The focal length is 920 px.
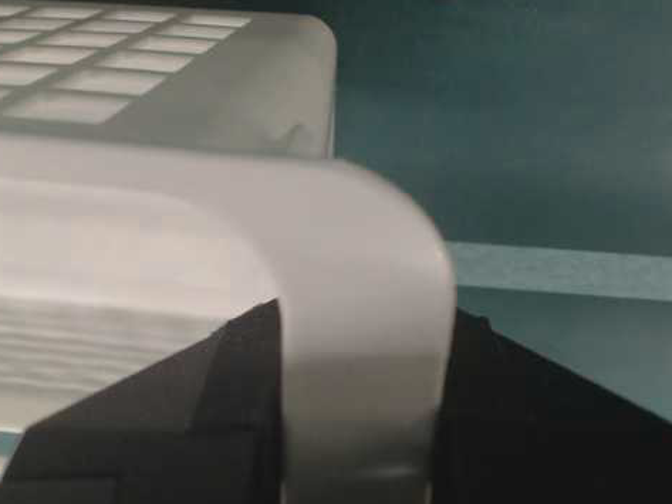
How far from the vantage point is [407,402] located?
0.344 ft

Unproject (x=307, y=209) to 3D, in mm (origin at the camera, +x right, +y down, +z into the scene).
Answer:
(-3, -4, 97)

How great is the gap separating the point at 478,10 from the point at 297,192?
0.383 ft

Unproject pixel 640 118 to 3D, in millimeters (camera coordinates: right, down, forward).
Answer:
(67, -29, 206)

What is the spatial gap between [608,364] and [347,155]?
0.279 ft

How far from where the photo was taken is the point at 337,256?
0.099 metres

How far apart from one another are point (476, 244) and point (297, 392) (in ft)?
0.405

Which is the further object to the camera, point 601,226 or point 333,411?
point 601,226

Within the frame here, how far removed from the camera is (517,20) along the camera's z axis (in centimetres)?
19.9

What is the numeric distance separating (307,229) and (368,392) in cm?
2.1

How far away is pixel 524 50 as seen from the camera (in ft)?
0.661

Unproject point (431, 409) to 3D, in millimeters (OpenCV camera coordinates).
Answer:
(11, 18, 105)

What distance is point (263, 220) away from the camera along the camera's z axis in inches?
3.85

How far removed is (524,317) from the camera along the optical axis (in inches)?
9.02

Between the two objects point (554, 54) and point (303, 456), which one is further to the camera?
point (554, 54)

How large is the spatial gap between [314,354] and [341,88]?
0.115 m

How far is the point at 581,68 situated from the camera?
7.97 inches

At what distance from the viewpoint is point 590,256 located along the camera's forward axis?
221 millimetres

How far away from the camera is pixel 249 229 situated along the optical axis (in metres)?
0.098

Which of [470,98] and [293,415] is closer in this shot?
[293,415]

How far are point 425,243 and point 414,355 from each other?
0.043 ft
